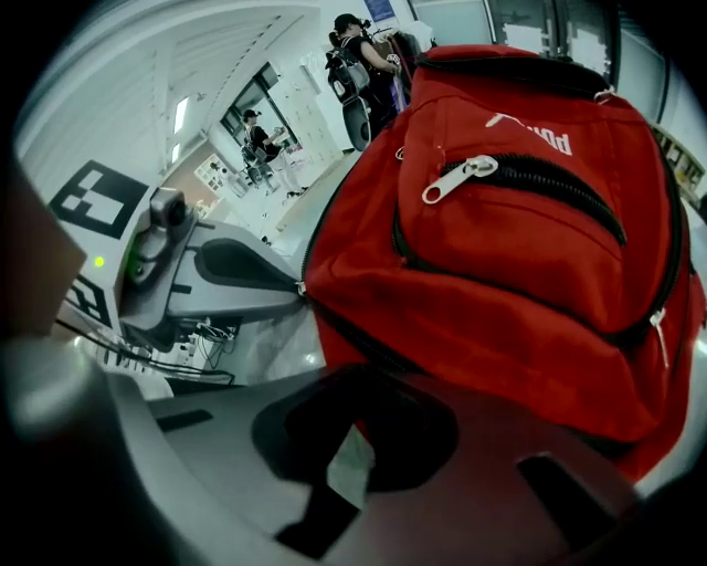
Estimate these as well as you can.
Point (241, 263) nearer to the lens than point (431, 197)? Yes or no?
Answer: No
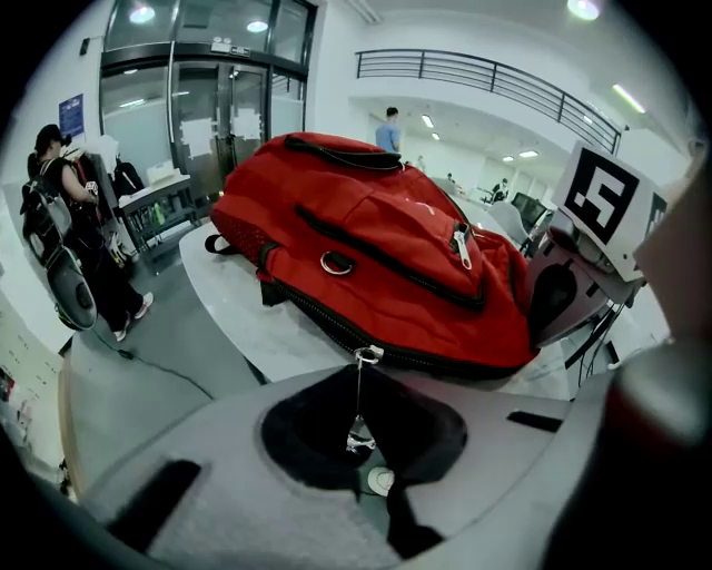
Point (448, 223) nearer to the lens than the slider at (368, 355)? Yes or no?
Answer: No
